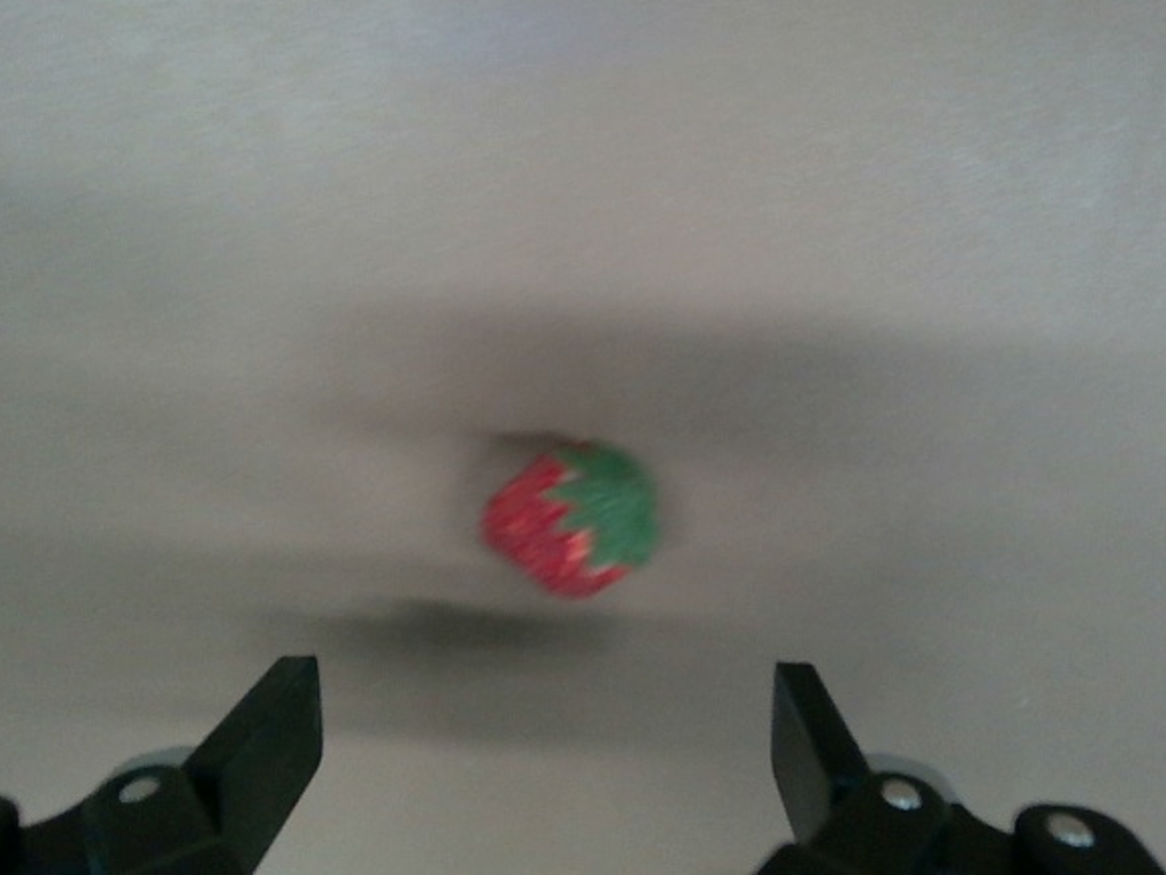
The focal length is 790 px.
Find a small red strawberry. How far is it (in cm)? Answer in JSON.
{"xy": [574, 522], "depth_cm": 16.2}
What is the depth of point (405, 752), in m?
0.197
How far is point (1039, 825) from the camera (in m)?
0.096
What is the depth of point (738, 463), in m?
0.188
